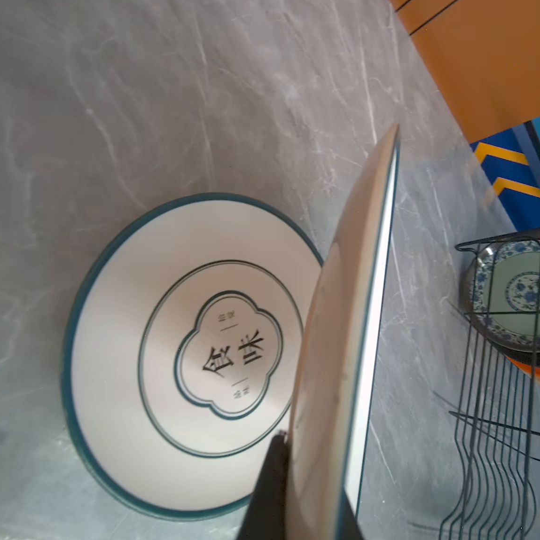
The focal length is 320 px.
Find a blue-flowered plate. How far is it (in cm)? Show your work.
Position in the image: (521, 276)
Edges: (519, 241), (519, 350)
Apparent size = 350 - 241 = 109 px
Real size ≈ 13.8 cm
Depth = focal length · real size / apparent size = 320 · 13.8 / 109 = 40.5 cm
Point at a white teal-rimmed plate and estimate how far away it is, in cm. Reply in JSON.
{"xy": [192, 305], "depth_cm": 19.0}
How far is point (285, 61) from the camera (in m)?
0.290
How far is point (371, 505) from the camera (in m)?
0.315
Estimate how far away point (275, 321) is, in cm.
22.7
